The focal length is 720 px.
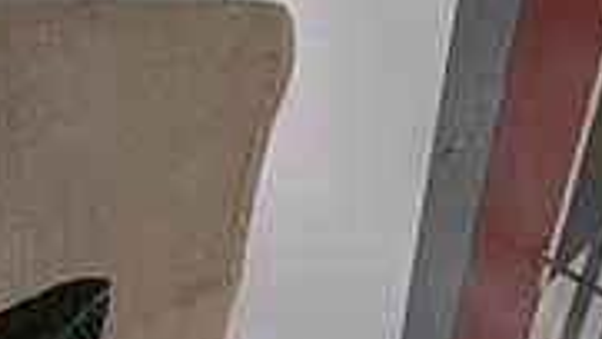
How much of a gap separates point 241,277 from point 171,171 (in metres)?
0.107

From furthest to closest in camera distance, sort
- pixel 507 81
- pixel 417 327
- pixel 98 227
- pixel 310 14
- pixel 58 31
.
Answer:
1. pixel 417 327
2. pixel 507 81
3. pixel 310 14
4. pixel 98 227
5. pixel 58 31

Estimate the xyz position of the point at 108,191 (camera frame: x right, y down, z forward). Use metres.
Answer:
(-0.088, 0.009, 0.350)

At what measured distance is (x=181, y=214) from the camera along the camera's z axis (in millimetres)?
390

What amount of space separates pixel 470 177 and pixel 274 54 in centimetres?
231.8

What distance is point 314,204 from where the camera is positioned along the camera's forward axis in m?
0.502

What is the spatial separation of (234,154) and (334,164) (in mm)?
117

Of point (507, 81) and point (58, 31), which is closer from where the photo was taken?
point (58, 31)

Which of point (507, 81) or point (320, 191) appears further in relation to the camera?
point (507, 81)

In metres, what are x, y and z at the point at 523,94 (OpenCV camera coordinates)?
(0.840, -0.280, 2.624)

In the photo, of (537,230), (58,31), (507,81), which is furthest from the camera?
(537,230)

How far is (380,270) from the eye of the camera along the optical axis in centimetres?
60.6

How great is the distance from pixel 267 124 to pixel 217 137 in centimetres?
3.3

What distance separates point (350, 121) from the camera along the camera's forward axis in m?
0.488

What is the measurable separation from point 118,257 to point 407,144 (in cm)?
25.0

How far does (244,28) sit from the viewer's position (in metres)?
0.359

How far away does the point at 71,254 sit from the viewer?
0.352m

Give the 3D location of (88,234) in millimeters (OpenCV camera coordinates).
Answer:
(-97, 29, 354)

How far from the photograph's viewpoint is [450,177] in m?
2.490

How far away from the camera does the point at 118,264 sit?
1.235 ft

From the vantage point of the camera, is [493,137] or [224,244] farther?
[493,137]

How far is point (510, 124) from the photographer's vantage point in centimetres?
263.7

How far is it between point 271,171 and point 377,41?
10.9 cm
